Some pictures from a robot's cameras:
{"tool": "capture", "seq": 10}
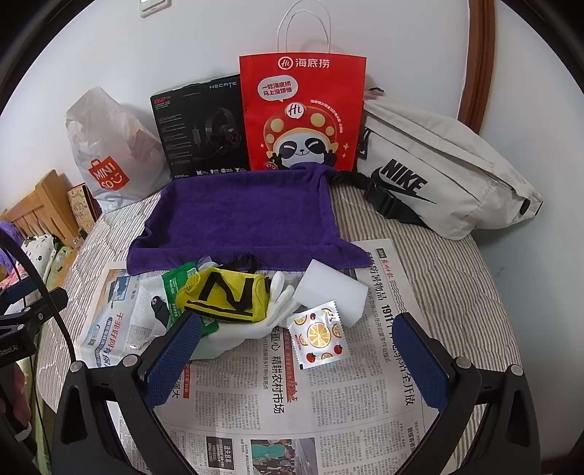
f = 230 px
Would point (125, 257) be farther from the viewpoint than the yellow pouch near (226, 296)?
Yes
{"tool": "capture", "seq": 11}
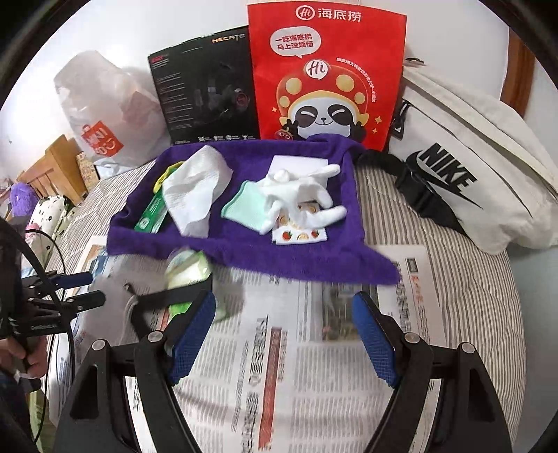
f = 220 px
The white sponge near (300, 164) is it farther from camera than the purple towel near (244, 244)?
Yes
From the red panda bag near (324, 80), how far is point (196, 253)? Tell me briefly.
Just about 30.0 centimeters.
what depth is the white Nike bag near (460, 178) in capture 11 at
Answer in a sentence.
It's roughly 21.0 centimeters from the lens.
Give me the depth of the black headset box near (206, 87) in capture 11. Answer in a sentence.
The depth is 29.7 centimeters.
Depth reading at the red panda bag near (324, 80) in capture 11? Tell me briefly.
Looks like 25.6 centimeters.
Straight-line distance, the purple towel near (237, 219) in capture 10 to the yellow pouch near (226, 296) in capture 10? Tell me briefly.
Straight line: 18.1 centimeters.
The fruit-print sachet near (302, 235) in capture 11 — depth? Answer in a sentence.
I'd say 24.9 centimeters.
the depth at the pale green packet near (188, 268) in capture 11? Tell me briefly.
Estimated at 20.9 centimeters.
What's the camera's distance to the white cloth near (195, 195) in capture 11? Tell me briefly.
27.1 centimeters.
